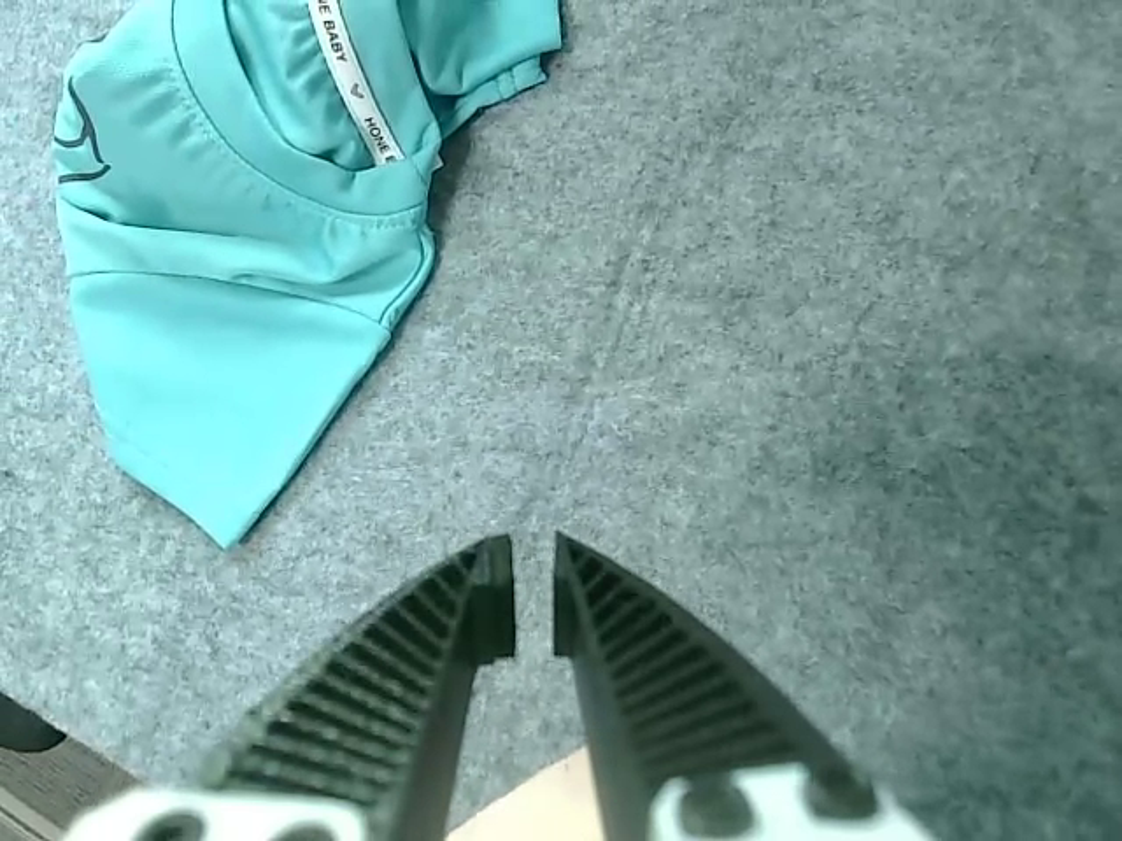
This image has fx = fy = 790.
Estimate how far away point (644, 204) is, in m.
0.283
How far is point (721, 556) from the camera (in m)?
0.256
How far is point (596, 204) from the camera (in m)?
0.288
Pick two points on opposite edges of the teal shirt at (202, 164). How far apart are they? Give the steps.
Real span ≈ 13.9 cm
Edges: (64, 84), (420, 291)
Span in pixels = √((420 − 64)² + (291 − 84)²) = 412 px
